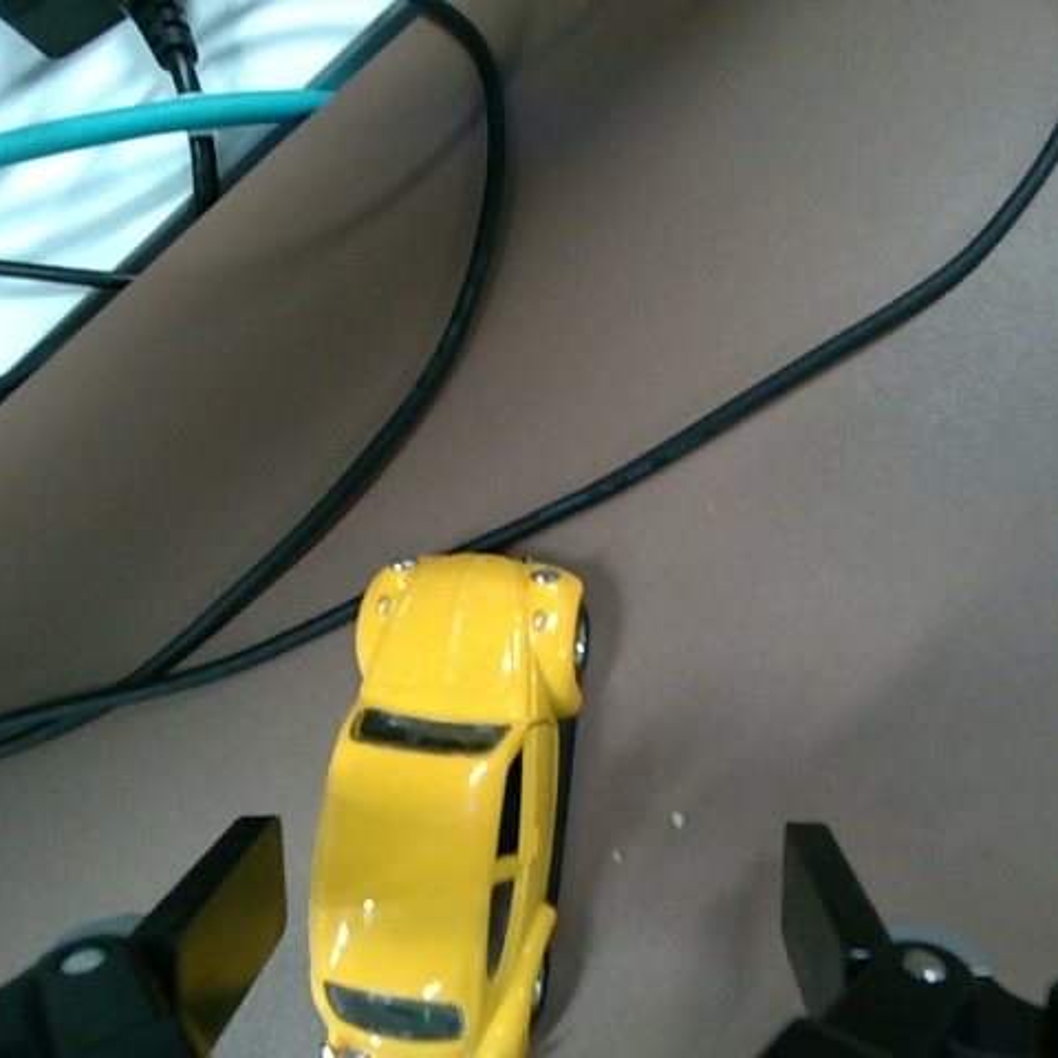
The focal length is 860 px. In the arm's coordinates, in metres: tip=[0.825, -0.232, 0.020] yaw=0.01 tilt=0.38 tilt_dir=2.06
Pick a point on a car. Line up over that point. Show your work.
Car: at (444, 816)
Spot straight below the gripper: (548, 839)
Error right in the picture ~ -0.015 m
Error up in the picture ~ 0.006 m
Picture right, in the arm's axes = (cos(yaw), sin(yaw)) = (cos(0.01), sin(0.01)) = (1.000, 0.010)
Picture up, in the arm's axes = (-sin(yaw), cos(yaw)) = (-0.010, 1.000)
Move = error right * picture right + error up * picture up = -0.015 * (1.000, 0.010) + 0.006 * (-0.010, 1.000) = (-0.015, 0.006) m
Target = tip + move = (0.825, -0.232) + (-0.015, 0.006) = (0.810, -0.226) m
Distance to move = sqrt((-0.015)**2 + 0.006**2) = 0.016 m
Lined up already (within 0.02 m)? 0.016 < 0.02, so yes
